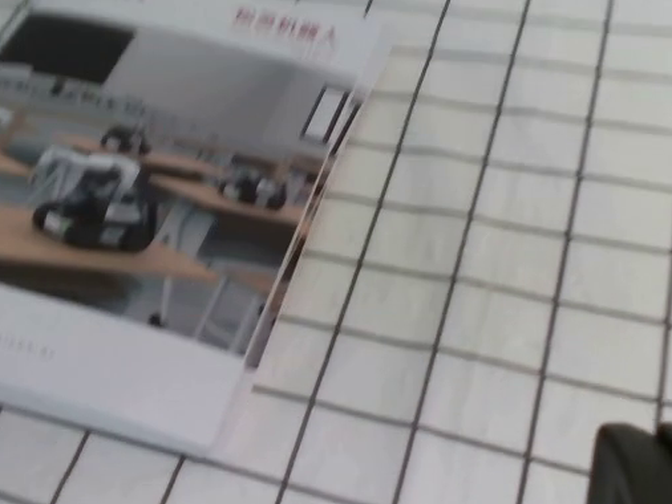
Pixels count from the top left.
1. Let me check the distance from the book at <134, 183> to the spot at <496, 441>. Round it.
22 cm.
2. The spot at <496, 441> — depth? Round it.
34 cm.
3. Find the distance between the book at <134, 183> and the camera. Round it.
42 cm.
